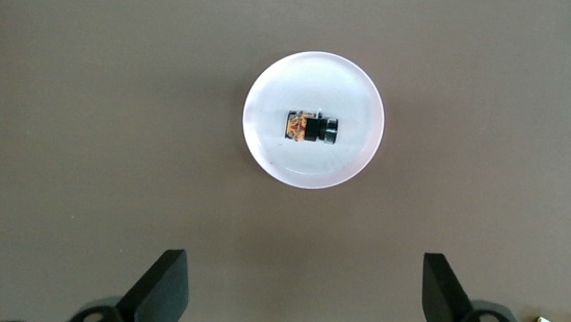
<question>How big is the gap between the gripper tips and the plate at (317, 82)? Round it.</question>
<answer>About 15 inches</answer>
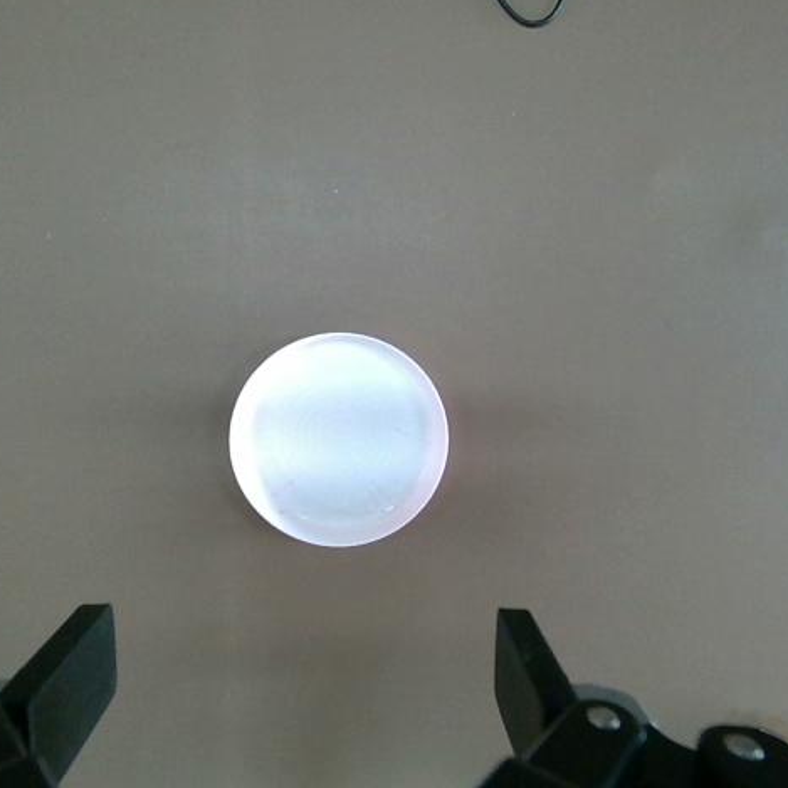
<question>How big is the gap between the gripper tips and the plate at (338, 436)? Round it.</question>
<answer>About 16 inches</answer>
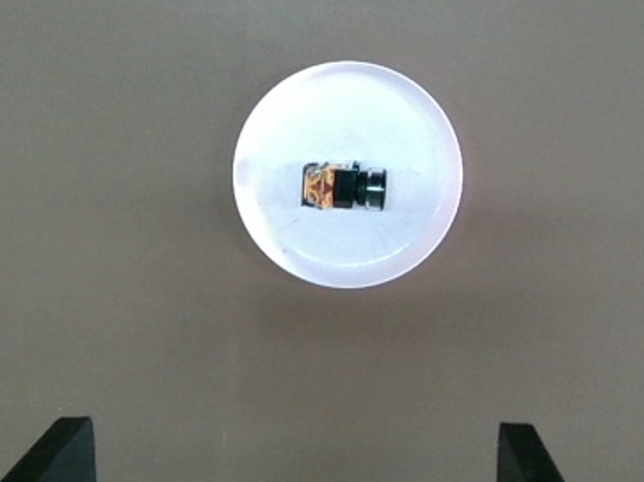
<question>How big is the gap between the gripper tips and the plate at (362, 114)? Round it.</question>
<answer>About 16 inches</answer>
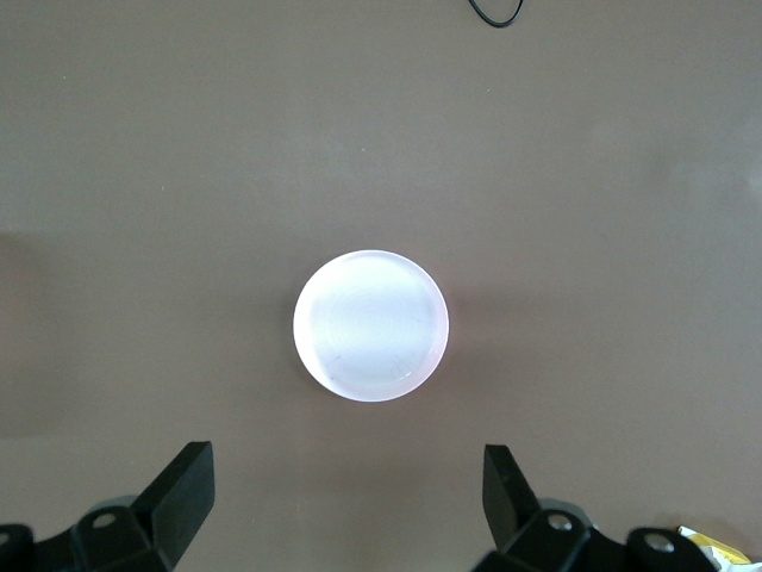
<question>How big is the gap between the gripper tips and the plate at (372, 322)? Round it.</question>
<answer>About 16 inches</answer>
